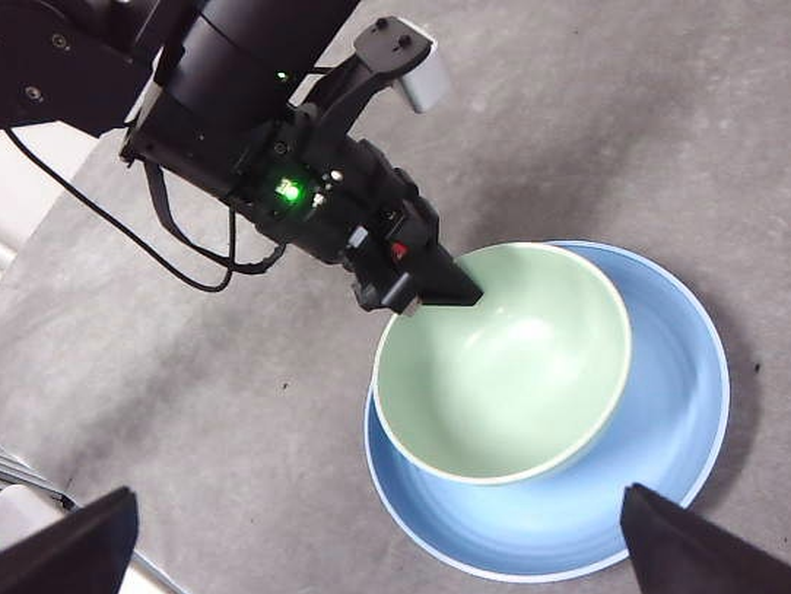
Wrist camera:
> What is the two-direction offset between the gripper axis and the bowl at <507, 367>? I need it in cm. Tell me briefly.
It's 7.5 centimeters right and 7.9 centimeters down.
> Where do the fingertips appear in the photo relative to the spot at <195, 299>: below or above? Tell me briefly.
The fingertips appear below the spot at <195, 299> in the photo.
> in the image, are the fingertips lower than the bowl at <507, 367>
Yes.
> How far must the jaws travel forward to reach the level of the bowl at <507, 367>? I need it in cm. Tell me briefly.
The bowl at <507, 367>: 25.4 centimeters.
